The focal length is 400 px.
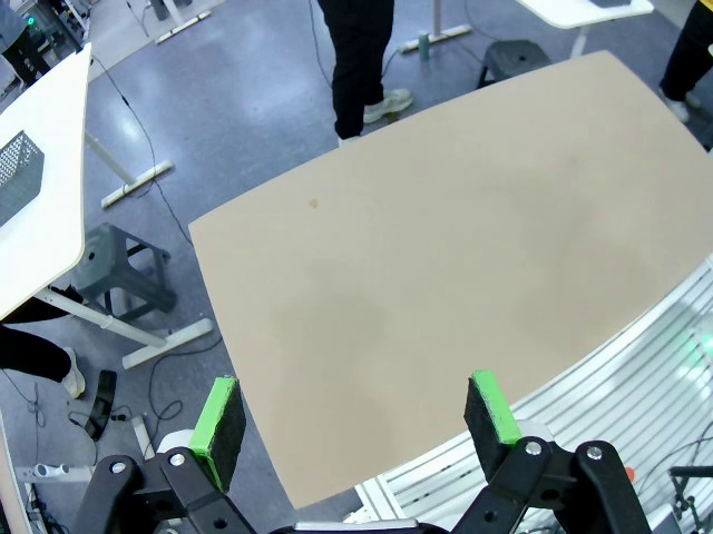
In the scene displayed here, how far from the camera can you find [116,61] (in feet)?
8.931

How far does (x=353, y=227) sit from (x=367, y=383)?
287 mm

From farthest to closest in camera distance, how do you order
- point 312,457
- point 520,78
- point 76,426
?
point 76,426, point 520,78, point 312,457

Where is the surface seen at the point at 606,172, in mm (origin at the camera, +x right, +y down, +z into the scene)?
(532, -215, 723)

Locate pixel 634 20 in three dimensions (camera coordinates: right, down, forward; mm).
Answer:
(2167, -1974, 2127)

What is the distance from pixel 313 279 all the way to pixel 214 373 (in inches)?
44.84

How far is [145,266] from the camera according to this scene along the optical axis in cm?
186.2

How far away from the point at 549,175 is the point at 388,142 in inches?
13.47

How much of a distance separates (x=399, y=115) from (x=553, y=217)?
57.33 inches

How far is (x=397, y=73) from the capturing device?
209.1 cm

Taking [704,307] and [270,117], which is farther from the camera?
[270,117]

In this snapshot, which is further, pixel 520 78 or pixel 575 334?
pixel 520 78

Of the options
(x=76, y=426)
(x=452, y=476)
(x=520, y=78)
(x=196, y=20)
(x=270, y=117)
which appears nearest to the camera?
(x=452, y=476)

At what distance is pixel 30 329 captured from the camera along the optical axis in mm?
1859

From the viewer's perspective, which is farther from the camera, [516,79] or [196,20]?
[196,20]

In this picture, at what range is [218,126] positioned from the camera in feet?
7.036

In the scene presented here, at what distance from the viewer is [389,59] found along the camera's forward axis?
7.027 ft

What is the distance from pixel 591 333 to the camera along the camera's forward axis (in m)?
0.617

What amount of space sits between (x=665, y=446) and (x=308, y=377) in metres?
0.773

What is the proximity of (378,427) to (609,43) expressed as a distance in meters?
2.862

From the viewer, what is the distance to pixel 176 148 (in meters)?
2.139

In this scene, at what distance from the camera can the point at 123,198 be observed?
2.071 meters

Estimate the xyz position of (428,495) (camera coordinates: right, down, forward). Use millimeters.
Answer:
(139, 422, 684)
